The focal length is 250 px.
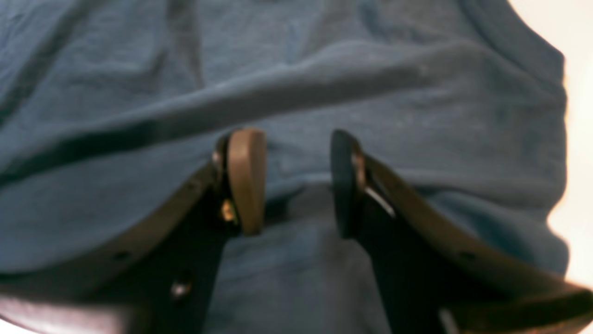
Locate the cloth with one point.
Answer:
[297, 84]

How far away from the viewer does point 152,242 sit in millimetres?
57
